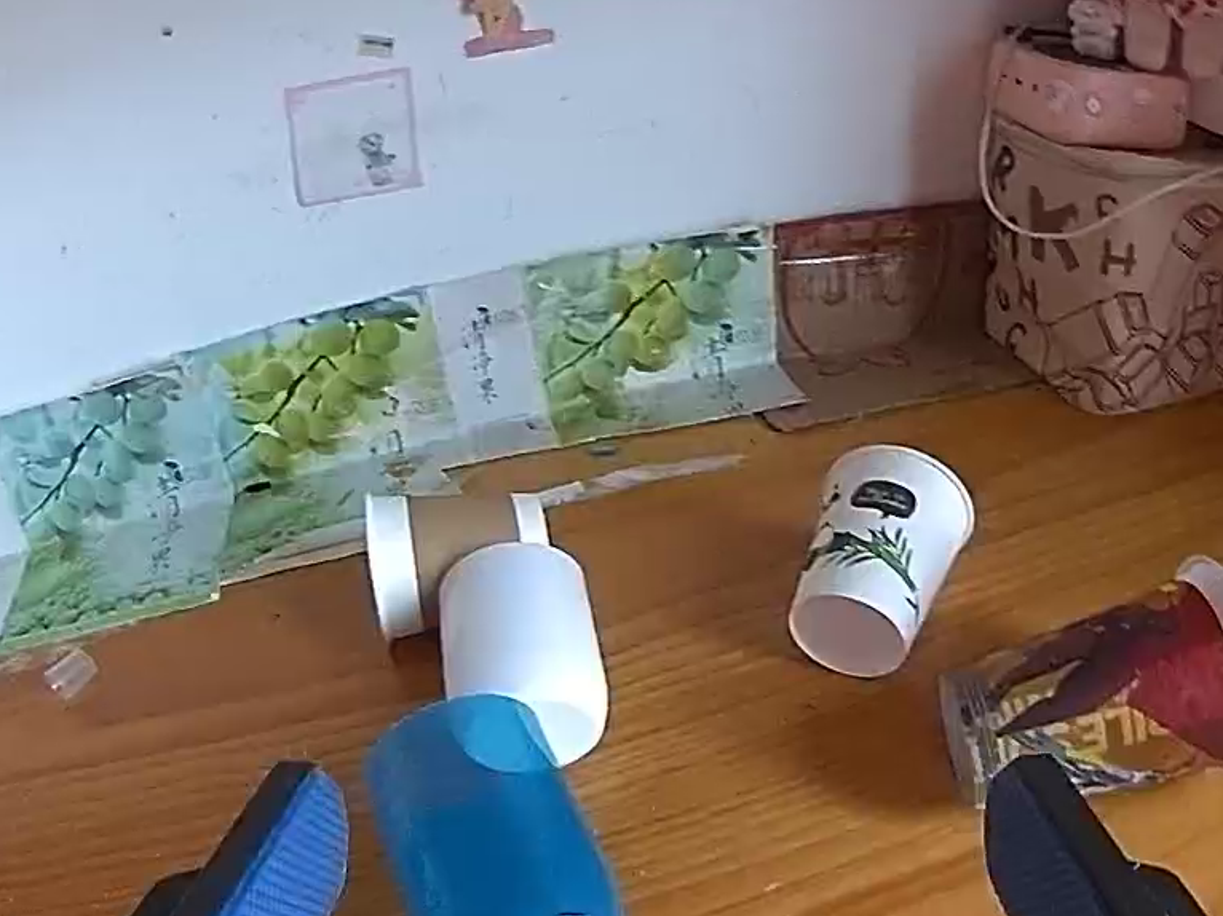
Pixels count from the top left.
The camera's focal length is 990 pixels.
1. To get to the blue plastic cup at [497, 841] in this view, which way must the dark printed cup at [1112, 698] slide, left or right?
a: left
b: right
a: left
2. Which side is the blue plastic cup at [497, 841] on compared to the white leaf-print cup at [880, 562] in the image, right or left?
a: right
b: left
b: left
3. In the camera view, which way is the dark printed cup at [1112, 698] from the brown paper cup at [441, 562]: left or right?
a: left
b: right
b: right
